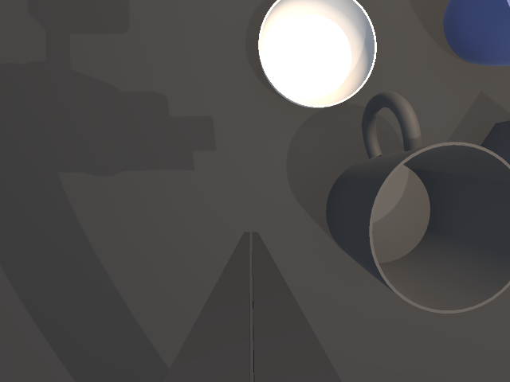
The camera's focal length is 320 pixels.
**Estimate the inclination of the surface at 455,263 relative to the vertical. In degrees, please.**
2

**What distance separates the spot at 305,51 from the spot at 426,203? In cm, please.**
16.0

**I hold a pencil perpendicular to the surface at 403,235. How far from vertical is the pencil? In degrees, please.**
0

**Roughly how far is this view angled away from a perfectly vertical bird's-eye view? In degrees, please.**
5

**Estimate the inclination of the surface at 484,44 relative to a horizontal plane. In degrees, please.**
81

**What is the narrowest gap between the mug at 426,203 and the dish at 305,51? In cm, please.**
1.5

